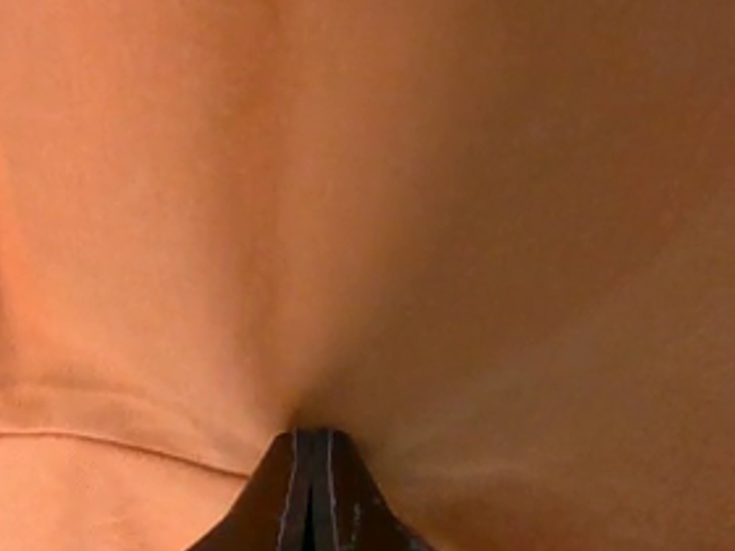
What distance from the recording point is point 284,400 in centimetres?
14.4

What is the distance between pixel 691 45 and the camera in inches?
3.95

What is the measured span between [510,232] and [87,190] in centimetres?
5.8

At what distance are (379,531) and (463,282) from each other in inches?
1.35

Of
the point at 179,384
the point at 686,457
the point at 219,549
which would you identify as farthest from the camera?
the point at 179,384

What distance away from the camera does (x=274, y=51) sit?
118 mm

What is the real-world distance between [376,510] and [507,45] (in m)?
0.050

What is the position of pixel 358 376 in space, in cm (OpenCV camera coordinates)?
(-0.1, 1.4, 13.7)

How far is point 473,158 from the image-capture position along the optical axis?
11.4 cm

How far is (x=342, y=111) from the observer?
117 millimetres

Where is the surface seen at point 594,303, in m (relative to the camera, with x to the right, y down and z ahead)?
(0.026, 0.003, 0.120)

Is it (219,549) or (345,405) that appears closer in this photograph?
(219,549)

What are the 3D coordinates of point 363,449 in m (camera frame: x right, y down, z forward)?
(-0.001, 0.024, 0.142)

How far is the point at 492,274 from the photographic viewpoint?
122 millimetres

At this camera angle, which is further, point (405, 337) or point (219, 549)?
point (405, 337)

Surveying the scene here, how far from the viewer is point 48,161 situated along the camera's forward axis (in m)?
0.139

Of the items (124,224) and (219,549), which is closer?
(219,549)

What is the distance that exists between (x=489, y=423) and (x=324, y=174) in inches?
1.53

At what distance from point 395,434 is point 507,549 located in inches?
0.91

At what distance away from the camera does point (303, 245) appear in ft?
0.423

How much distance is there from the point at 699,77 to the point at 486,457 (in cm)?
5.7

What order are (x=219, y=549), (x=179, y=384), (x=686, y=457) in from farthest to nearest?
(x=179, y=384) > (x=686, y=457) > (x=219, y=549)

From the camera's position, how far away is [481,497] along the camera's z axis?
139mm
